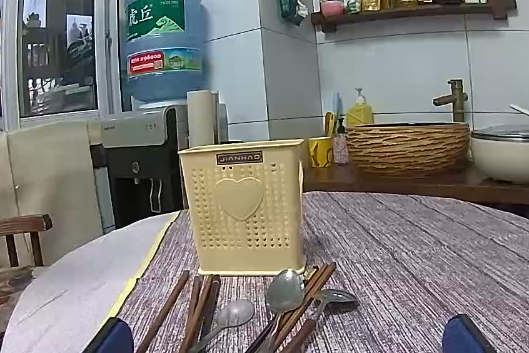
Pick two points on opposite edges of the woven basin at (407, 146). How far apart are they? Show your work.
Physical size ≈ 13.0 cm
Opposite edges: (408, 124), (409, 174)
Size in the image = √((409 − 408)² + (174 − 124)²) = 50 px
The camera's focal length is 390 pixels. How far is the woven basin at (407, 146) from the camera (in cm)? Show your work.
Distance from the camera = focal length × physical size / size in the image = 390 × 13.0 / 50 = 101.4 cm
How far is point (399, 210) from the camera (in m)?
0.685
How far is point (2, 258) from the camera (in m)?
0.812
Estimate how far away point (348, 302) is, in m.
0.370
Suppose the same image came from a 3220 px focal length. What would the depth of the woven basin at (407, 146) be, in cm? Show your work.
Distance from the camera = focal length × physical size / size in the image = 3220 × 13.0 / 50 = 837.2 cm
